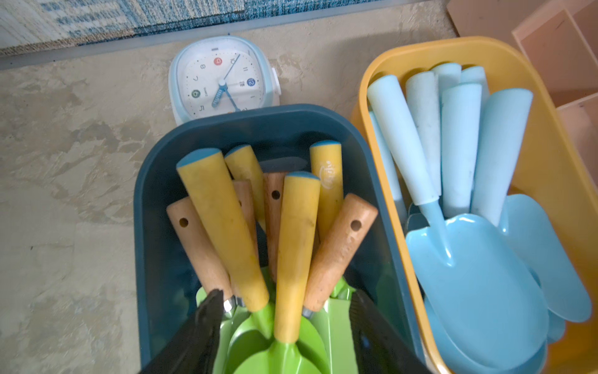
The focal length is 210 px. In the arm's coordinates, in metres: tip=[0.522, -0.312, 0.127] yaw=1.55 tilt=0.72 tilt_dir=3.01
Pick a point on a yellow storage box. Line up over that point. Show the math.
Yellow storage box: pixel (420, 49)
Spot straight below the gripper: (285, 284)
Error right in the image ≈ 0.112 m
Error up in the image ≈ 0.168 m
Image right, in the arm's axes = (cos(yaw), sin(yaw)) = (cos(1.55), sin(1.55)) = (0.021, 1.000)
Image up, in the arm's axes = (-sin(yaw), cos(yaw)) = (-1.000, 0.021)
Move = error right × image right + error up × image up = 0.112 × (0.021, 1.000) + 0.168 × (-1.000, 0.021) = (-0.166, 0.116) m
Target = tip + move = (0.522, -0.312) + (-0.166, 0.116) = (0.356, -0.196) m
Length of the move = √((-0.166)² + 0.116²) = 0.203 m
Lined up already (within 0.02 m)? 0.203 ≥ 0.02, so no
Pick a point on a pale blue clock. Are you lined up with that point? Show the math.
Pale blue clock: pixel (223, 78)
Spot straight below the gripper: (285, 284)
Error right in the image ≈ -0.053 m
Error up in the image ≈ 0.155 m
Image right, in the arm's axes = (cos(yaw), sin(yaw)) = (cos(1.55), sin(1.55)) = (0.021, 1.000)
Image up, in the arm's axes = (-sin(yaw), cos(yaw)) = (-1.000, 0.021)
Move = error right × image right + error up × image up = -0.053 × (0.021, 1.000) + 0.155 × (-1.000, 0.021) = (-0.156, -0.050) m
Target = tip + move = (0.522, -0.312) + (-0.156, -0.050) = (0.366, -0.362) m
Length of the move = √((-0.156)² + (-0.050)²) = 0.164 m
Lined up (within 0.02 m)? 0.164 ≥ 0.02, so no
